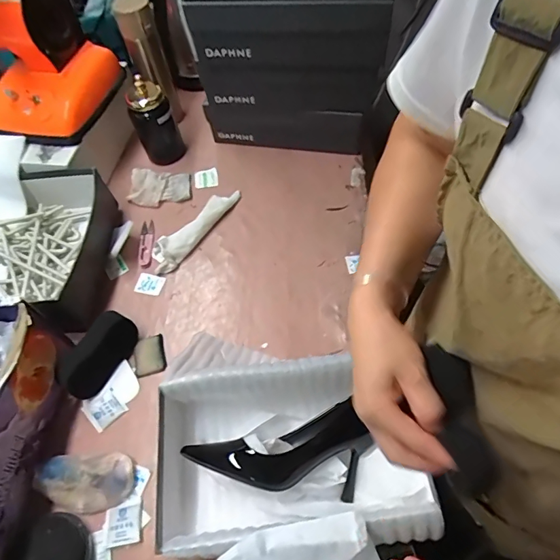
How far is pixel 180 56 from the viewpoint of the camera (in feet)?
3.022

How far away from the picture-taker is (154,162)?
2.769 ft

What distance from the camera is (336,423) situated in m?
0.509

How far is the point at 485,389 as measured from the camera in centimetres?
33.0

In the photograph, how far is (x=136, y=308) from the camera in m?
0.681

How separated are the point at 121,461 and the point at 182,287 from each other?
0.893ft

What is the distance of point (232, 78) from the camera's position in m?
0.713

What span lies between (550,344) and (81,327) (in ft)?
2.045

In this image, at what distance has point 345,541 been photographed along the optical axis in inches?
16.27

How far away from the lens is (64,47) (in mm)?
725

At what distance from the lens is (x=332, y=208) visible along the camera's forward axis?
0.762 metres

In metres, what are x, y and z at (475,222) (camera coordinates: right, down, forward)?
(0.123, -0.036, 0.271)

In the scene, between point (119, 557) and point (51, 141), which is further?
point (51, 141)

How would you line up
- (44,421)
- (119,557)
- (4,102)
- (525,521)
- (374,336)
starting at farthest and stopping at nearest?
(4,102) → (44,421) → (119,557) → (525,521) → (374,336)

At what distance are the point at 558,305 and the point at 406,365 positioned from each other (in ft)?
0.420

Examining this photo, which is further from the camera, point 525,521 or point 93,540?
point 93,540

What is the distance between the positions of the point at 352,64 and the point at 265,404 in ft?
1.720

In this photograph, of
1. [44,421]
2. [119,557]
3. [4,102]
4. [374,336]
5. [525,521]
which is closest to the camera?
[374,336]

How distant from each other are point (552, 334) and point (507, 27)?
0.165 metres

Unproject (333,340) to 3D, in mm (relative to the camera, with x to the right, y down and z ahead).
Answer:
(79, 90, 636)

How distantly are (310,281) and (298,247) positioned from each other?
0.233 ft

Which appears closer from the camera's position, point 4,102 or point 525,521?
point 525,521

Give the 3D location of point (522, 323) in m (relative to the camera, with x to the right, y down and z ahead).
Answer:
(0.145, 0.026, 0.258)
